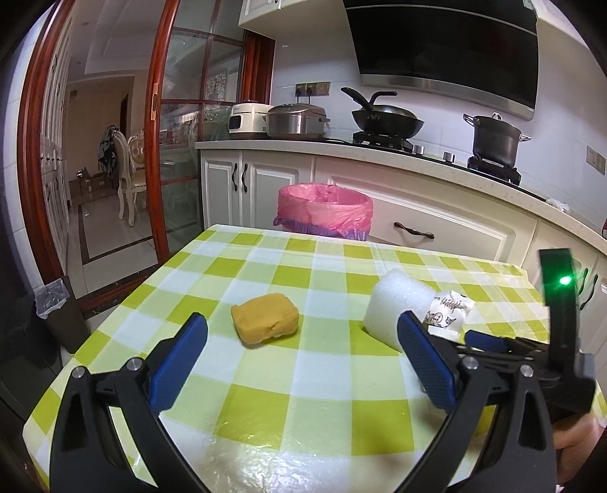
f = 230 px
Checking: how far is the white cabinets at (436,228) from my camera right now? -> 591 mm
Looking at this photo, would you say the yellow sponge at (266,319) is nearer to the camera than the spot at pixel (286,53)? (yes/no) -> yes
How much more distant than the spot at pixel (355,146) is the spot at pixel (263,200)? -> 336 mm
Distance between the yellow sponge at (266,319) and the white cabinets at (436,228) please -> 570 mm
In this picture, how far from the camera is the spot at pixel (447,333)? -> 228 mm
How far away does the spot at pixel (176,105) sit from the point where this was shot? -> 1044 mm
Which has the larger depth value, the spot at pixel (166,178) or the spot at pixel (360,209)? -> the spot at pixel (166,178)
